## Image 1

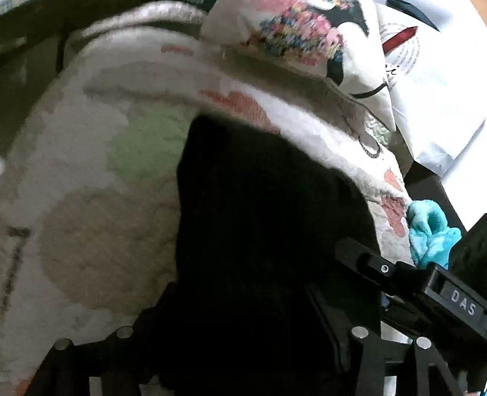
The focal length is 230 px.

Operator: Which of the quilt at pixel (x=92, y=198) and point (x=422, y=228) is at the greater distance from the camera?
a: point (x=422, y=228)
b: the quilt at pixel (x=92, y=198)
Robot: a: point (x=422, y=228)
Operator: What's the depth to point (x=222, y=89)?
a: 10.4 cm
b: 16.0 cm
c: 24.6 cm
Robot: c: 24.6 cm
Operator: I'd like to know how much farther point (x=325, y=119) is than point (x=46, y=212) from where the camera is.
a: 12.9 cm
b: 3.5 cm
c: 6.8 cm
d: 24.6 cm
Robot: d: 24.6 cm
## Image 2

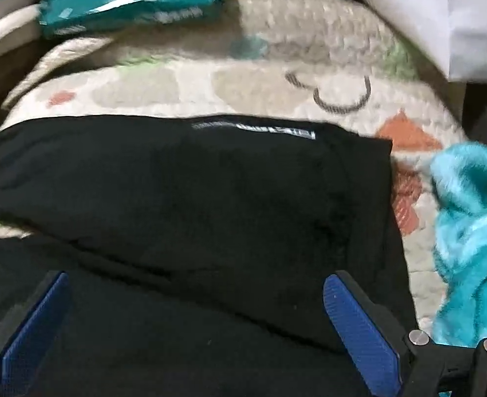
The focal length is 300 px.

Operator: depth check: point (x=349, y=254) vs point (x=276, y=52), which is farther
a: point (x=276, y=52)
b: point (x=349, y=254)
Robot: a: point (x=276, y=52)
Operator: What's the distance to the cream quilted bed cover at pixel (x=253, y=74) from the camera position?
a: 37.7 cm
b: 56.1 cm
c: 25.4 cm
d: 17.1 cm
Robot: a: 37.7 cm
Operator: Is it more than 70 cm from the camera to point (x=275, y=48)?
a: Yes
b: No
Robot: b: No
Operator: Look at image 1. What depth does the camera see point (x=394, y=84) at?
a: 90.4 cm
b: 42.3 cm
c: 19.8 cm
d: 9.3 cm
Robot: b: 42.3 cm
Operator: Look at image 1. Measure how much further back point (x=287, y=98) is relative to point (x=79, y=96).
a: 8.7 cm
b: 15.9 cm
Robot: b: 15.9 cm
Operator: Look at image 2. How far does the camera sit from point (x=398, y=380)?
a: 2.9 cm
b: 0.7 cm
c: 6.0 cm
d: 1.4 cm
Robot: c: 6.0 cm
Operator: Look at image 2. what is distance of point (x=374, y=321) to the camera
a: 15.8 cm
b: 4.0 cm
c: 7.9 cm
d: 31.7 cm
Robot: c: 7.9 cm
